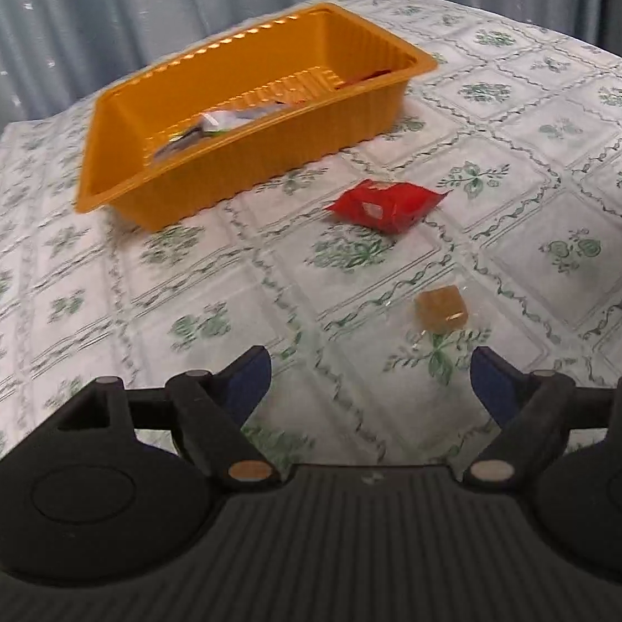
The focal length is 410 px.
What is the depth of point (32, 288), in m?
0.263
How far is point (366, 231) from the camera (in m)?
0.255
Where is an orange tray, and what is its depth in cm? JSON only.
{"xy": [300, 58], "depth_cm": 40.7}
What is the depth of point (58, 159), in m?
0.406
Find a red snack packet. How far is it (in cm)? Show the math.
Position in the image: (389, 208)
Endpoints: (378, 229), (391, 182)
Size in the image = sqrt((391 - 378)^2 + (229 - 182)^2) = 49 px
Real size ≈ 2.8 cm
Depth = focal length * real size / size in the image = 410 * 2.8 / 49 = 23.4 cm
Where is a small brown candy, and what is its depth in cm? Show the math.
Position in the image: (442, 313)
Endpoints: (418, 318), (464, 302)
Size in the image = sqrt((464 - 418)^2 + (318 - 302)^2) = 49 px
Real size ≈ 2.4 cm
Depth = focal length * real size / size in the image = 410 * 2.4 / 49 = 20.1 cm
